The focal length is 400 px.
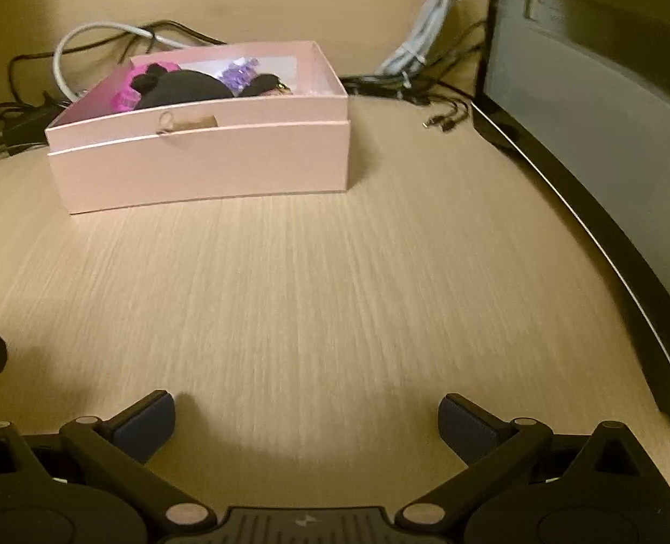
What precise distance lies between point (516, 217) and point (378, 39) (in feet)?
0.876

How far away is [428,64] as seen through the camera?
0.391m

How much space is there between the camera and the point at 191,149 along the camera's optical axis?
0.226 meters

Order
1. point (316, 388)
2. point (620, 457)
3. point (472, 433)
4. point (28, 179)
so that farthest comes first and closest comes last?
point (28, 179)
point (316, 388)
point (472, 433)
point (620, 457)

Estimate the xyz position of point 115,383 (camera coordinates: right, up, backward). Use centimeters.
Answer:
(-9.4, -4.7, -15.0)

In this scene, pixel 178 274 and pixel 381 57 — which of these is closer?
pixel 178 274

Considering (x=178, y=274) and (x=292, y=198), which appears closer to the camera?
(x=178, y=274)

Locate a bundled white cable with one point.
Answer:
(430, 19)

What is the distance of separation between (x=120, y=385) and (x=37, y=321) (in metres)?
0.073

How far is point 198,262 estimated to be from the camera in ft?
0.682

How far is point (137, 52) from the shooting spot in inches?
14.51

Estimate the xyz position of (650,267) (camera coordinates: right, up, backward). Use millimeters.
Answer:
(174, 7, -172)

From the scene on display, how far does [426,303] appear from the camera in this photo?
7.68 inches

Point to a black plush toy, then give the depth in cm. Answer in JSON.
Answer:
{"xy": [187, 89], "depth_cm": 22.6}

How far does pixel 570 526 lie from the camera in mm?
46

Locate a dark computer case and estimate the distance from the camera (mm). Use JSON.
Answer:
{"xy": [624, 126], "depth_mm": 185}

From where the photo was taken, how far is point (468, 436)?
10.7 centimetres

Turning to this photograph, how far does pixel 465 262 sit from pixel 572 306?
2.73 inches

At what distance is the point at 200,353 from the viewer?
165 millimetres

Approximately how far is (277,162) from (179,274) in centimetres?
9.2
